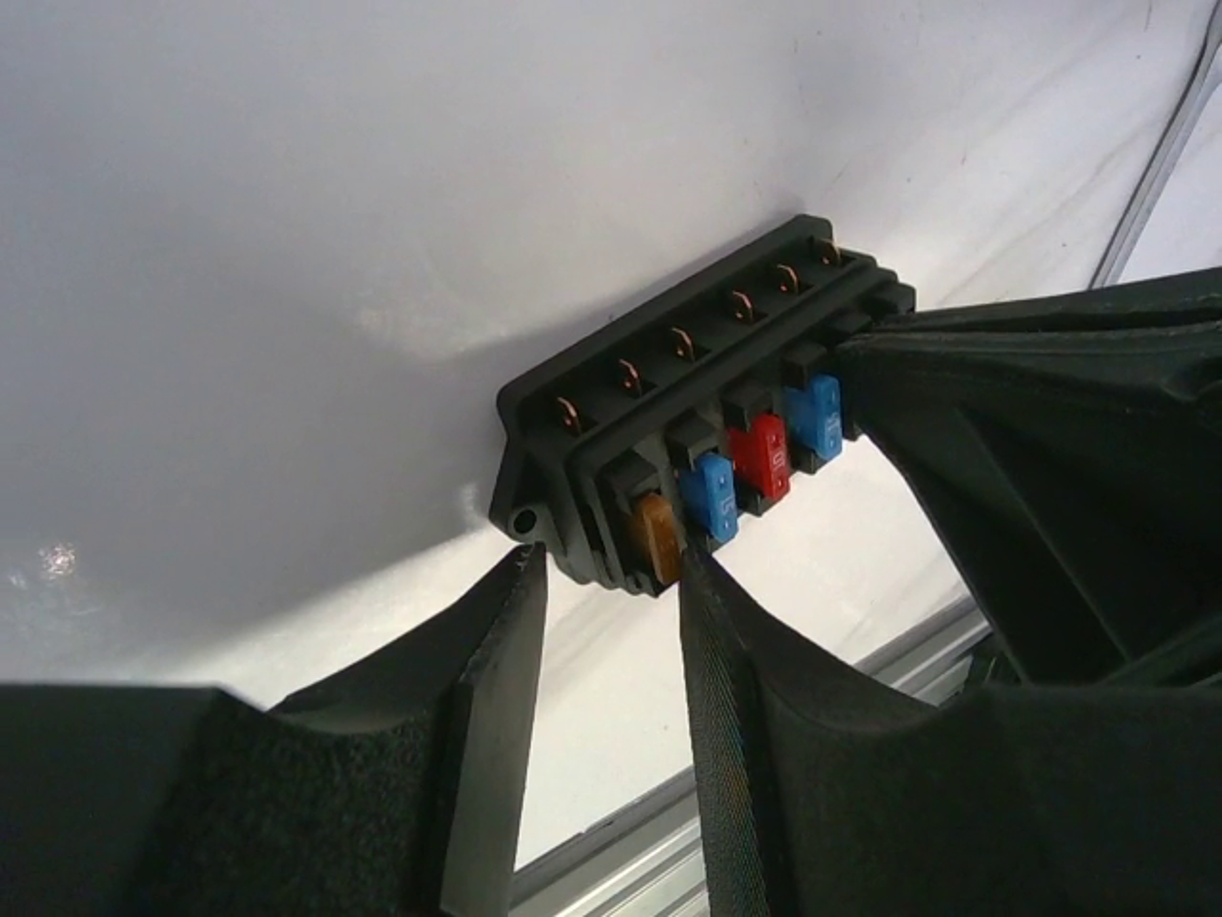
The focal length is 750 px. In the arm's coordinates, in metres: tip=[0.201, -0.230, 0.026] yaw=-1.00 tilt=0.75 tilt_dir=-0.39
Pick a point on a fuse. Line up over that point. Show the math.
Fuse: at (707, 488)
Going straight down, the gripper lands at: (566, 541)
Error right in the image ≈ 0.022 m
Error up in the image ≈ 0.012 m
Image right, in the arm's axes = (cos(yaw), sin(yaw)) = (cos(-1.00), sin(-1.00)) = (0.540, -0.841)
Image up, in the arm's axes = (-sin(yaw), cos(yaw)) = (0.841, 0.540)
Move = error right * image right + error up * image up = 0.022 * (0.540, -0.841) + 0.012 * (0.841, 0.540) = (0.022, -0.012) m
New position = tip + move = (0.201, -0.230) + (0.022, -0.012) = (0.223, -0.242) m
Length of the move = sqrt(0.022^2 + (-0.012)^2) = 0.025 m
Lined up already (within 0.02 m)? 0.025 >= 0.02, so no
